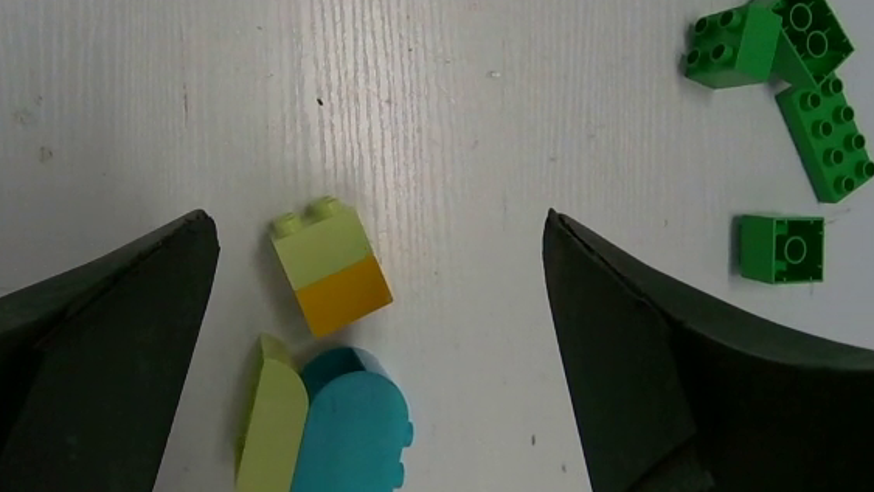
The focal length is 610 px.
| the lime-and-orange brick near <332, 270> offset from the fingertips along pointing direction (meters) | 0.025 |
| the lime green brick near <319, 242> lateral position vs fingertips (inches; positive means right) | -1.0 |
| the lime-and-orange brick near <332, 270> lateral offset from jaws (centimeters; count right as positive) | -1.9 |
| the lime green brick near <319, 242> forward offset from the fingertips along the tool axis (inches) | 1.3 |
